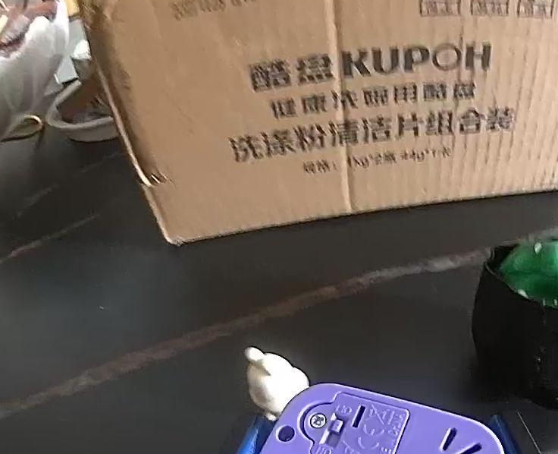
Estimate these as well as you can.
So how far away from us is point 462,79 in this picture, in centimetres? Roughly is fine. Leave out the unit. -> 19
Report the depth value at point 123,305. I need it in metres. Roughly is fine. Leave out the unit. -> 0.24
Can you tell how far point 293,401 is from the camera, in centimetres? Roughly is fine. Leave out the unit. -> 10
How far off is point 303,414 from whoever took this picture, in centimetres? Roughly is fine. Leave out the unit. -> 10
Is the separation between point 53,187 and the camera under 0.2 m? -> No.
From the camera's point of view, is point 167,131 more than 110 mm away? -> Yes.
